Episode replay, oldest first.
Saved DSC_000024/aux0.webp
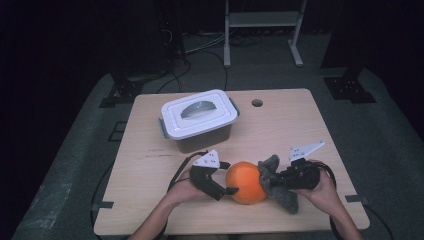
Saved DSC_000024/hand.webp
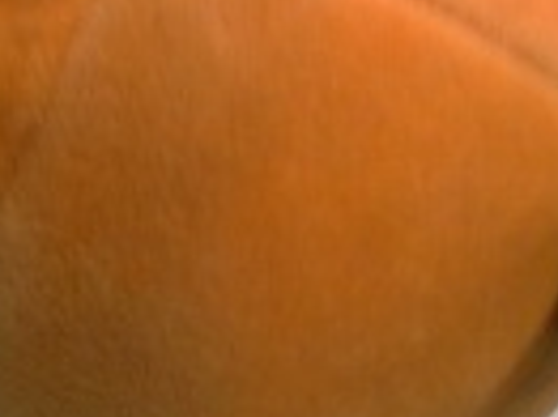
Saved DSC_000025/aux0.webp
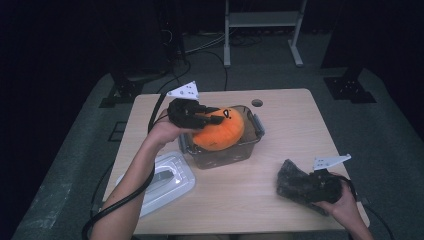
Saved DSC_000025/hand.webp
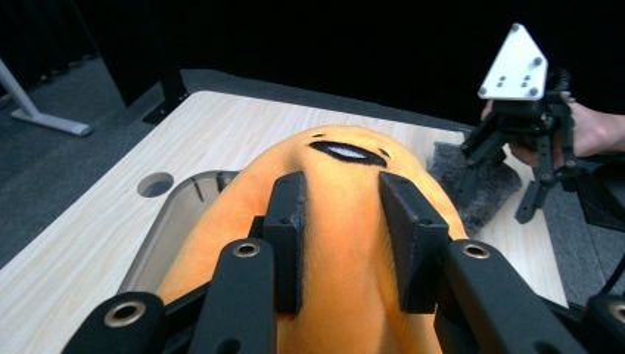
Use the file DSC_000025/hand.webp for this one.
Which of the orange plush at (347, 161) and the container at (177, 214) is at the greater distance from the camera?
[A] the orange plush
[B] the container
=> B
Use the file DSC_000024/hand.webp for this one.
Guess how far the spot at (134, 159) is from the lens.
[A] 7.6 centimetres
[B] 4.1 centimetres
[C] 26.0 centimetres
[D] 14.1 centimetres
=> A
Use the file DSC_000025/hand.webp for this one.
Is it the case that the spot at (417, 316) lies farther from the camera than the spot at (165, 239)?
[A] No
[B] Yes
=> A
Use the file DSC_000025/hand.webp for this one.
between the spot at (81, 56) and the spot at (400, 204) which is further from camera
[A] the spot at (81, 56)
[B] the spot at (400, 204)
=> A
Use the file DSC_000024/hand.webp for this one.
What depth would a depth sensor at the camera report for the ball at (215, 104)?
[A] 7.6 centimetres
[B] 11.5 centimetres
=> A
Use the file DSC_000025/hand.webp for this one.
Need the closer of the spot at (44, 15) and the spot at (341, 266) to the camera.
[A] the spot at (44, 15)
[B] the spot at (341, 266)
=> B
